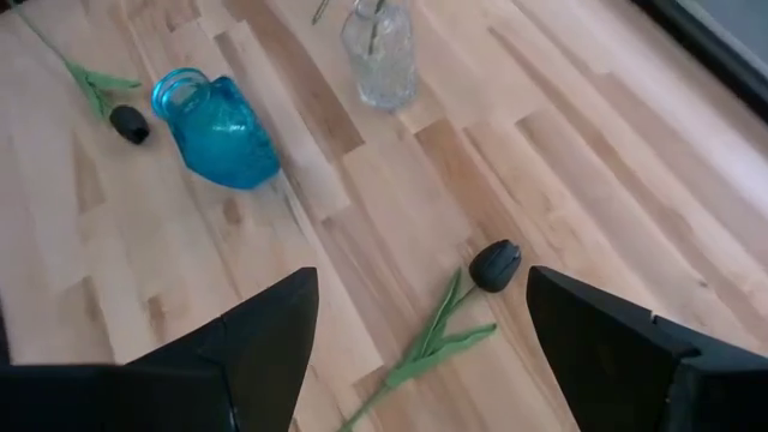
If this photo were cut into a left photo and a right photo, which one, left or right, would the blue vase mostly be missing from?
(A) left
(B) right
(B) right

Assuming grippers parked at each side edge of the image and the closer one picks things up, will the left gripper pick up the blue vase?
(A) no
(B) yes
(B) yes

